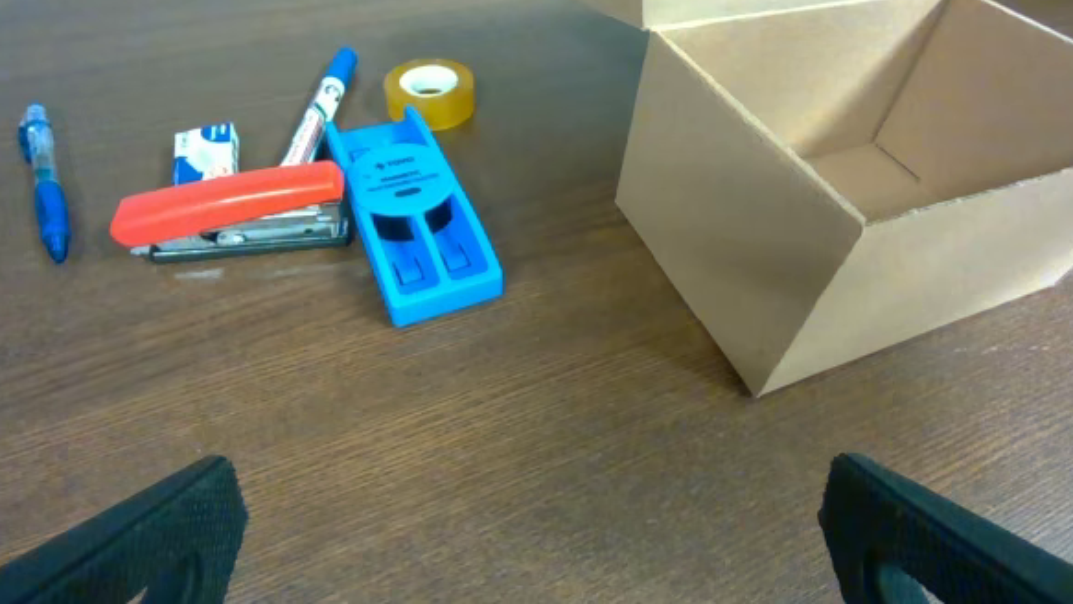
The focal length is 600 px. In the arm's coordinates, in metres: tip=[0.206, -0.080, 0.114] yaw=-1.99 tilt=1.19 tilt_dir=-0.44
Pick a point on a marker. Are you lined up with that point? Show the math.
Marker: pixel (34, 124)
Where the gripper would land if lowered straight down: below the picture
Error right in the picture: about -0.280 m
Error up in the picture: about 0.244 m
Picture right, in the arm's axes = (cos(yaw), sin(yaw)) = (cos(-1.99), sin(-1.99)) = (-0.407, -0.913)
Picture up, in the arm's axes = (-sin(yaw), cos(yaw)) = (0.913, -0.407)
Move = error right * picture right + error up * picture up = -0.280 * (-0.407, -0.913) + 0.244 * (0.913, -0.407) = (0.337, 0.156) m
New position = tip + move = (0.206, -0.080) + (0.337, 0.156) = (0.543, 0.076) m
Length of the move = sqrt(0.337^2 + 0.156^2) = 0.371 m
Lined up (within 0.02 m)? 0.371 >= 0.02, so no
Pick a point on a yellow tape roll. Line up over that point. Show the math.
Yellow tape roll: pixel (431, 81)
Where the gripper would land if lowered straight down: below the picture
Error right in the picture: about -0.063 m
Error up in the picture: about 0.301 m
Picture right, in the arm's axes = (cos(yaw), sin(yaw)) = (cos(-1.99), sin(-1.99)) = (-0.407, -0.913)
Picture up, in the arm's axes = (-sin(yaw), cos(yaw)) = (0.913, -0.407)
Move = error right * picture right + error up * picture up = -0.063 * (-0.407, -0.913) + 0.301 * (0.913, -0.407) = (0.300, -0.065) m
New position = tip + move = (0.206, -0.080) + (0.300, -0.065) = (0.506, -0.145) m
Length of the move = sqrt(0.300^2 + (-0.065)^2) = 0.307 m
Lined up to begin with (within 0.02 m)? 0.307 >= 0.02, so no
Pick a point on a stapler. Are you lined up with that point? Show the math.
Stapler: pixel (258, 210)
Where the gripper would land if lowered straight down: below the picture
Error right in the picture: about -0.123 m
Error up in the picture: about 0.164 m
Picture right, in the arm's axes = (cos(yaw), sin(yaw)) = (cos(-1.99), sin(-1.99)) = (-0.407, -0.913)
Picture up, in the arm's axes = (-sin(yaw), cos(yaw)) = (0.913, -0.407)
Move = error right * picture right + error up * picture up = -0.123 * (-0.407, -0.913) + 0.164 * (0.913, -0.407) = (0.200, 0.046) m
New position = tip + move = (0.206, -0.080) + (0.200, 0.046) = (0.406, -0.034) m
Length of the move = sqrt(0.200^2 + 0.046^2) = 0.205 m
Lined up (within 0.02 m)? 0.205 >= 0.02, so no
